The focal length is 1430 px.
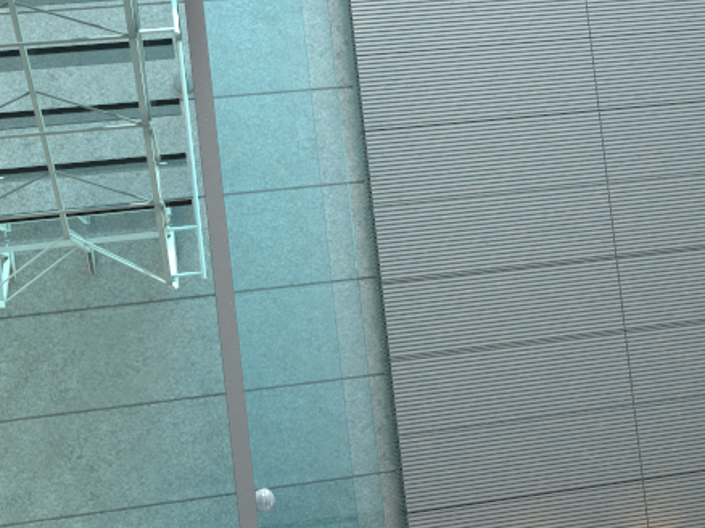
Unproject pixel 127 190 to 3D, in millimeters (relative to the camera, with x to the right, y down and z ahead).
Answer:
(-900, -298, 5889)

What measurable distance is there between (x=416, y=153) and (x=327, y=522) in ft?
7.15

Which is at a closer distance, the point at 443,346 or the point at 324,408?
the point at 324,408

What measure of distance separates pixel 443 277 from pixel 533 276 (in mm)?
377

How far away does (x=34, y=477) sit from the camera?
5.81 m

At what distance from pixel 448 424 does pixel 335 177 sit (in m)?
1.99

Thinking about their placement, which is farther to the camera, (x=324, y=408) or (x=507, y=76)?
(x=507, y=76)

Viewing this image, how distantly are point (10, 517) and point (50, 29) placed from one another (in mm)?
1944

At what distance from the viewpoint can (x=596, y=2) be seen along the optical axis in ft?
19.5

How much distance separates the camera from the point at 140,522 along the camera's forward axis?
19.1ft

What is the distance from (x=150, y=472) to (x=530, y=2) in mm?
2471

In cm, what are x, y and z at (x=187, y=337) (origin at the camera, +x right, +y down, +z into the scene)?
(-66, 29, 589)

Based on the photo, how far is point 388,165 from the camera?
5.82 metres

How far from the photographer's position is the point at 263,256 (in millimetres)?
4043

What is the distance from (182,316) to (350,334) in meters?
1.95

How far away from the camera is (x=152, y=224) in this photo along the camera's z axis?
5.72 metres

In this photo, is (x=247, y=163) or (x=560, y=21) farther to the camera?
(x=560, y=21)

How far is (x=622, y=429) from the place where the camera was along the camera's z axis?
5851 millimetres

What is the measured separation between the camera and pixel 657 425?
587 centimetres

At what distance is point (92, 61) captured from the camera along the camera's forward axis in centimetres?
451

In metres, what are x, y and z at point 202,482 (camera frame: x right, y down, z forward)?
(-0.60, 0.88, 5.86)
